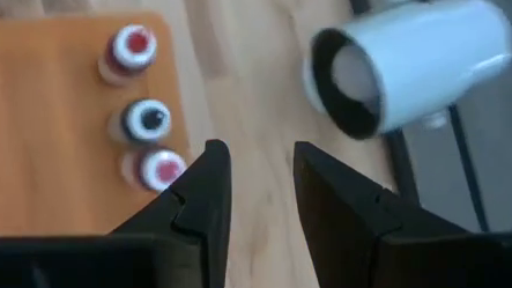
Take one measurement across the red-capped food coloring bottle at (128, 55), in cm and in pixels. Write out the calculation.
Actual span ≈ 3.2 cm
Opposite edges: (111, 38), (144, 71)
Span in the image = √((144 - 111)² + (71 - 38)²) = 47 px
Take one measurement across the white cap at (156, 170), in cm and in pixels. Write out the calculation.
Actual span ≈ 2.9 cm
Opposite edges: (144, 183), (174, 153)
Span in the image = √((174 - 144)² + (183 - 153)²) = 42 px
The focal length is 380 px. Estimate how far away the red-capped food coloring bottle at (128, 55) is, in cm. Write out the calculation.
Distance = focal length × actual span / span in the image = 380 × 3.2 / 47 = 25.9 cm
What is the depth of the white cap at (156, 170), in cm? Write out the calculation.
Distance = focal length × actual span / span in the image = 380 × 2.9 / 42 = 26.2 cm
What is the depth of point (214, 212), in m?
0.07
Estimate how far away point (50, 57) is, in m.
0.33
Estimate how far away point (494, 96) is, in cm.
211.6
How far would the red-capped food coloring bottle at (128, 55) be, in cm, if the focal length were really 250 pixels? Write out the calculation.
Distance = focal length × actual span / span in the image = 250 × 3.2 / 47 = 17.0 cm
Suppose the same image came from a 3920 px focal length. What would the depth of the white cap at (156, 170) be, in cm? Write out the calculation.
Distance = focal length × actual span / span in the image = 3920 × 2.9 / 42 = 270.7 cm
